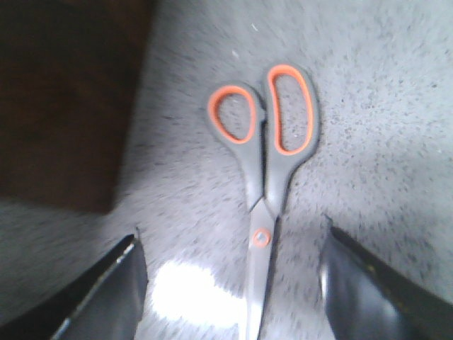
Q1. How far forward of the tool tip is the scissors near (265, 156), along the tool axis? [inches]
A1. 4.9 in

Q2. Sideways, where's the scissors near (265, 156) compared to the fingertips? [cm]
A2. Right 2.6 cm

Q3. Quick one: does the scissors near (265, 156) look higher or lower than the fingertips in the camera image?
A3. Higher

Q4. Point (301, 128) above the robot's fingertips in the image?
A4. Yes

